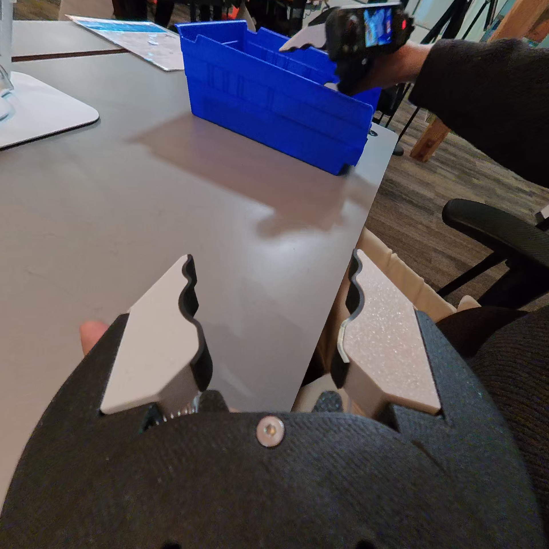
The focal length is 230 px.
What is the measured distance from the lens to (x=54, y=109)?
299 mm

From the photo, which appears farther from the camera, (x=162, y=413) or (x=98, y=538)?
(x=162, y=413)

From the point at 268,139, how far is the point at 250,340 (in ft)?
1.073

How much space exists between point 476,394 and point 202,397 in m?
0.073

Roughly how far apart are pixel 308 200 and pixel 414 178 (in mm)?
2412

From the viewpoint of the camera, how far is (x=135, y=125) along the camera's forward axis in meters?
0.328

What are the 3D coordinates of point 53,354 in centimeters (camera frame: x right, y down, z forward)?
(-14.3, 5.2, 14.9)

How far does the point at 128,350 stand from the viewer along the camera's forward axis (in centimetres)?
7.2

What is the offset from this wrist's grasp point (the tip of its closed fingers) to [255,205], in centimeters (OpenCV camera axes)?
(-2.3, -7.1, 13.2)

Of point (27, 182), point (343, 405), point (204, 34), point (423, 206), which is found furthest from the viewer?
point (423, 206)

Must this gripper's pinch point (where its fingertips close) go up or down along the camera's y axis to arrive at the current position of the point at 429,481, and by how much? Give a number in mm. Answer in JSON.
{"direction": "down", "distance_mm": 53}

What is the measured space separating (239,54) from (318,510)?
41.6 centimetres

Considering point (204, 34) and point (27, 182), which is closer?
point (27, 182)

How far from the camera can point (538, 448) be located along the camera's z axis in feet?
0.498

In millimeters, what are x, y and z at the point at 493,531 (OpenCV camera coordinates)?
(38, 45, 40)

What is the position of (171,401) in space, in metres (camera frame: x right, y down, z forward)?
(-0.028, 0.034, 0.062)

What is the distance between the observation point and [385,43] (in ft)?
0.914

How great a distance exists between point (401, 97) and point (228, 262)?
232.6cm

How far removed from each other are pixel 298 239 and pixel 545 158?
0.356m

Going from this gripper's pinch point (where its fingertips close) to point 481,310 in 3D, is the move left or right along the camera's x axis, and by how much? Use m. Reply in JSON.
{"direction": "right", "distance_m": 0.272}

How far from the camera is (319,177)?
0.360 meters

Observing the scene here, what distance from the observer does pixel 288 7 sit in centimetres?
301.0

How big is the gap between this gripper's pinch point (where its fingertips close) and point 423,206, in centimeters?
220.9

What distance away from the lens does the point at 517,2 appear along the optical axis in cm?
165.2

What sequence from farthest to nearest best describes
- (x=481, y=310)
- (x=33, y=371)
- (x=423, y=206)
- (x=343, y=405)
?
(x=423, y=206) → (x=481, y=310) → (x=33, y=371) → (x=343, y=405)

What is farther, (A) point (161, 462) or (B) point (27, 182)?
(B) point (27, 182)

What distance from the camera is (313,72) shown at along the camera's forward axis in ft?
1.440
